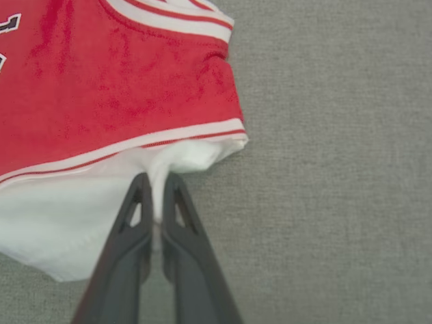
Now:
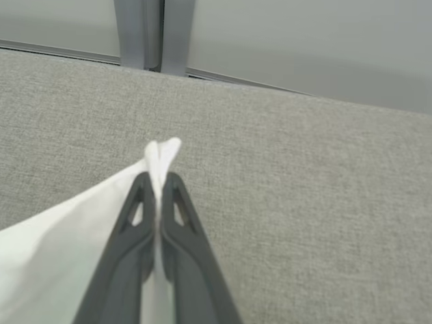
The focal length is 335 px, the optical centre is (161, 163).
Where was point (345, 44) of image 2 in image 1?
out of view
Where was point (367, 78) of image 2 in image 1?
out of view
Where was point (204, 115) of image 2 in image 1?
out of view
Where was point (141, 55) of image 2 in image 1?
out of view
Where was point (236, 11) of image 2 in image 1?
out of view
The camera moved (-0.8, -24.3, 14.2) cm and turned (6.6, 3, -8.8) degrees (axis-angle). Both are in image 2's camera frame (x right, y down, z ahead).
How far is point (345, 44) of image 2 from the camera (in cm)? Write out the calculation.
Match in image 1: out of view, so can't triangulate
Depth ≈ 44.1 cm
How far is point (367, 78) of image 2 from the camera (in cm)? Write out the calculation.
Match in image 1: out of view, so can't triangulate
Depth ≈ 48.5 cm
